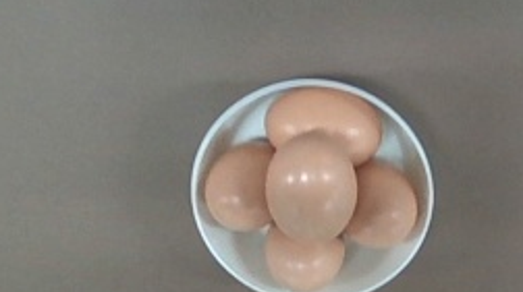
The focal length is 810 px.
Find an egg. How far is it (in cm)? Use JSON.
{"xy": [328, 110], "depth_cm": 38.4}
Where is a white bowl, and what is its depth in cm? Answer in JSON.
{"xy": [241, 251], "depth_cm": 41.8}
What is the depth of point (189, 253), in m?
0.461
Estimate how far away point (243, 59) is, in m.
0.416
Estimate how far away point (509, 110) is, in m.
0.429
